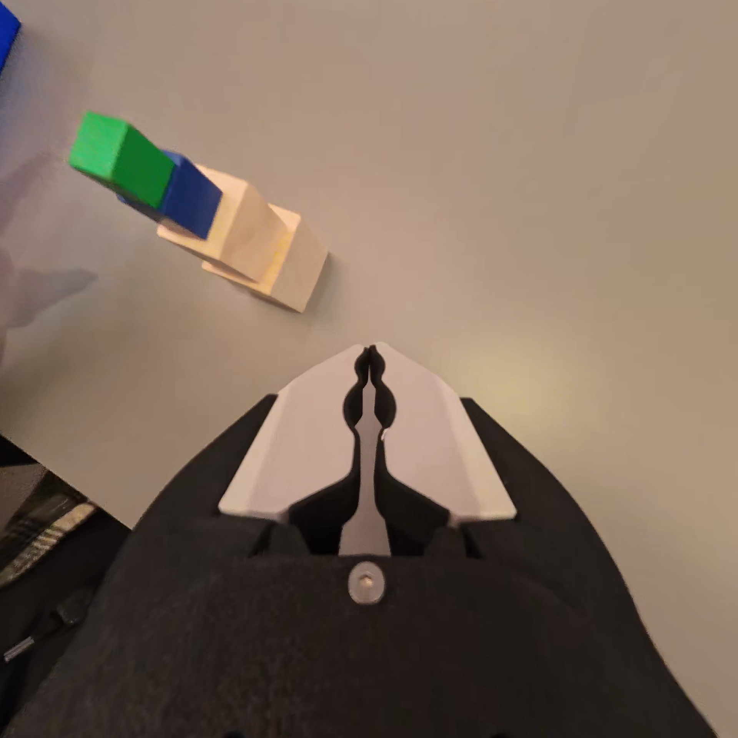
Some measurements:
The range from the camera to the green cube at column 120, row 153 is 0.105 m.
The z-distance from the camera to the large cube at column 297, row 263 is 0.198 m.
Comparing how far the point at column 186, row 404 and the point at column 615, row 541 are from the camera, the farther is the point at column 186, row 404.
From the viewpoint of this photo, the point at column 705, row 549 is 0.176 m away.
